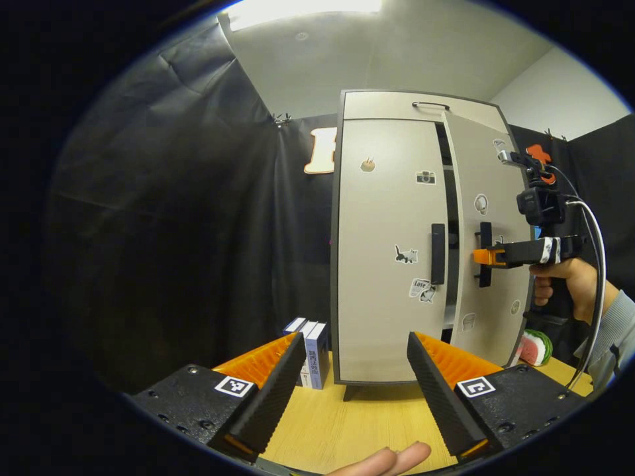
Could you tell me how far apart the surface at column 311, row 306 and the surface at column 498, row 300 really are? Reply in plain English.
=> ~79.6cm
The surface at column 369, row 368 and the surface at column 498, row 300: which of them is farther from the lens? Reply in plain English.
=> The surface at column 369, row 368.
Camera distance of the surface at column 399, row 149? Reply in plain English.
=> The surface at column 399, row 149 sits about 44.2cm away.
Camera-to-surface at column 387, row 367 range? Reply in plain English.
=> I'd estimate 42.5cm.
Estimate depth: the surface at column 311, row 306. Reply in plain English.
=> Roughly 95.5cm from the viewpoint.
